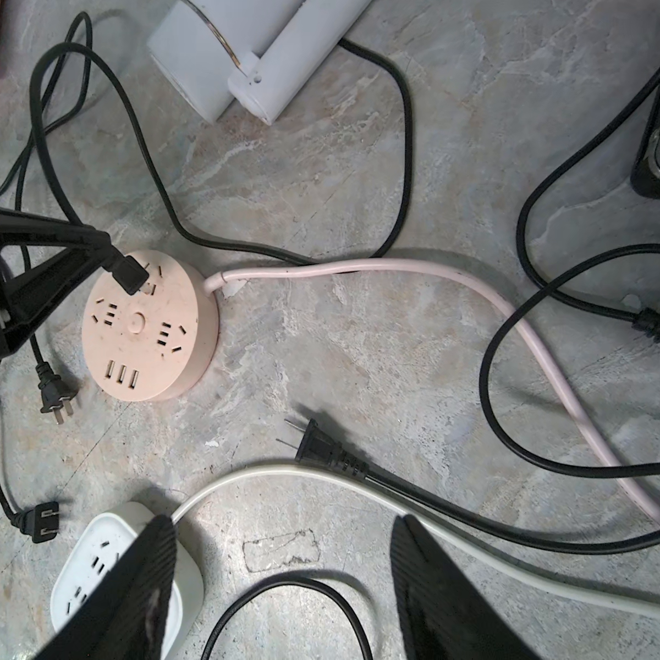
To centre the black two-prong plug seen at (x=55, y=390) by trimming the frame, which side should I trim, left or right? right
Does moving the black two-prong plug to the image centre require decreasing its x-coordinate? no
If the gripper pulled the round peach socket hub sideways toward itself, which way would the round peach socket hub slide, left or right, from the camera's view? right
